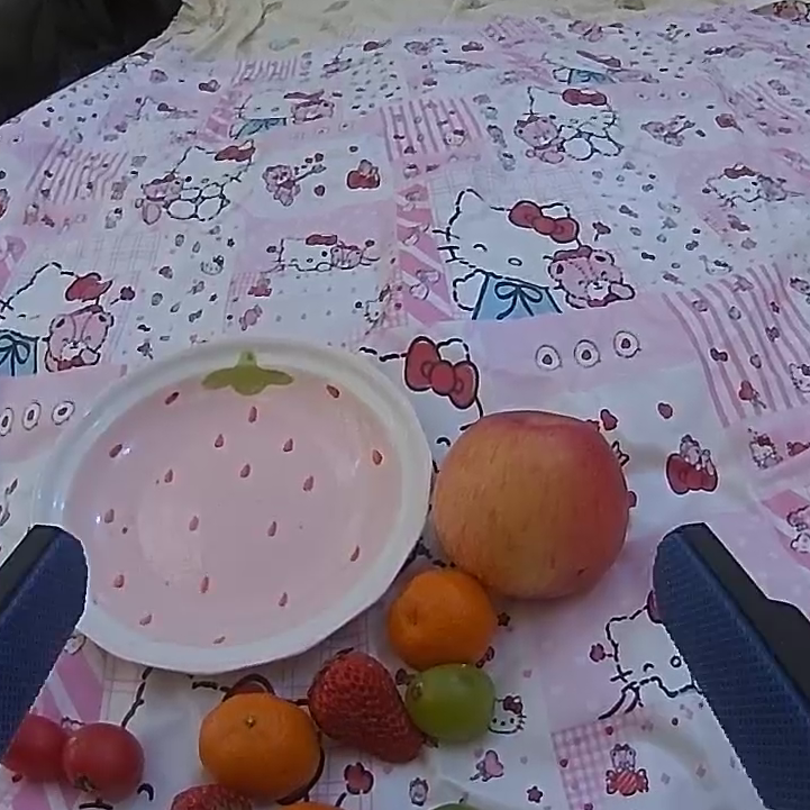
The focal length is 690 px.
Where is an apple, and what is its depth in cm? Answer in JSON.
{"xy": [530, 492], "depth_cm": 24.7}
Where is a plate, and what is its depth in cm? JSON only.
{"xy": [243, 492], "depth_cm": 34.2}
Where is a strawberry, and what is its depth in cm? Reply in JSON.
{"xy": [355, 706], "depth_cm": 22.3}
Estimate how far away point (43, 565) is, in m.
0.095
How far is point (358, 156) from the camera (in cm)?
56.7
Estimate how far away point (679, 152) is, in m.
0.508
